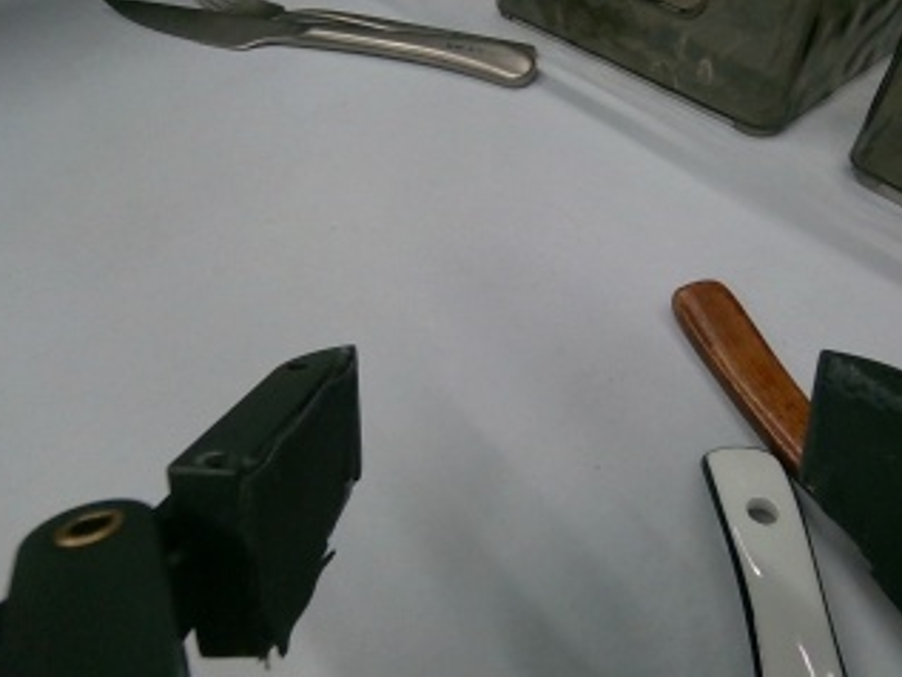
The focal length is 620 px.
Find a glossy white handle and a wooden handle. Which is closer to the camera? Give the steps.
Glossy white handle: pixel (749, 482), depth ≈ 12.9 cm
Wooden handle: pixel (727, 342), depth ≈ 15.4 cm
Depths: 12.9 < 15.4
Answer: glossy white handle
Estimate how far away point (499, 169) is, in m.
0.21
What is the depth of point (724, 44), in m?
0.20
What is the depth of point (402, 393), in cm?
15.7
